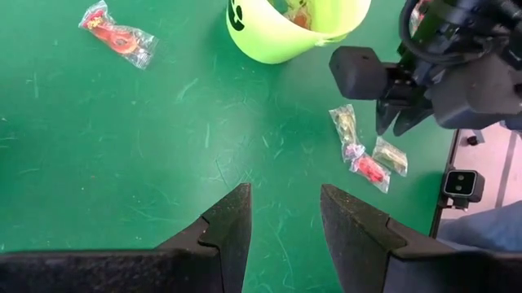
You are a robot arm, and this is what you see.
| gripper move toward the red candy packet at (133, 43) | 0.153 m to the left, then 0.066 m up, then 0.211 m forward |
